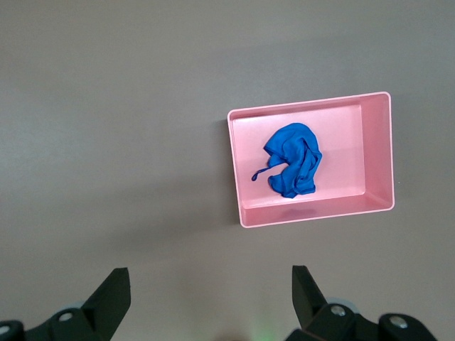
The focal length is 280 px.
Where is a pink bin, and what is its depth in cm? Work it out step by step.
Position in the image: (351, 127)
Edges: (234, 169), (391, 150)
Span in pixels = √((391 - 234)² + (169 - 150)²) = 158 px
Real span ≈ 34.0 cm
Depth = focal length · real span / span in pixels = 280 · 34.0 / 158 = 60.3 cm
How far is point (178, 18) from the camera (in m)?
0.60
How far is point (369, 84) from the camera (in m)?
0.63
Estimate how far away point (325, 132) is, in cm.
64.3
